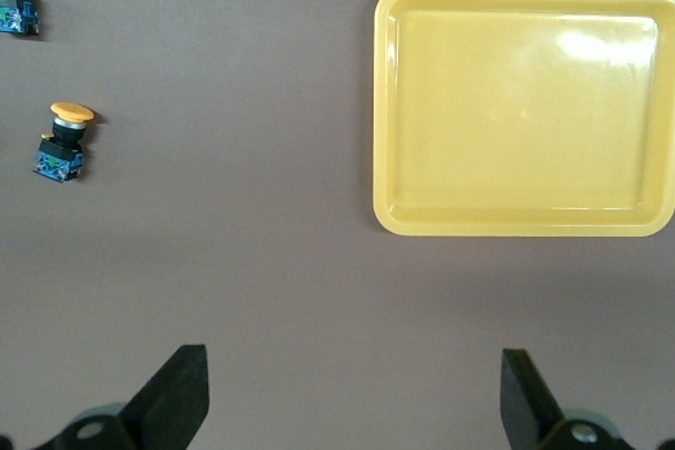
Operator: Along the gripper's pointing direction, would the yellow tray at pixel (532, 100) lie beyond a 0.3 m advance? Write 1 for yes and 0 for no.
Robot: 1
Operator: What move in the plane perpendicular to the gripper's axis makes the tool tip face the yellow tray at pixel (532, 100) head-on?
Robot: right: 0.17 m / up: 0.10 m
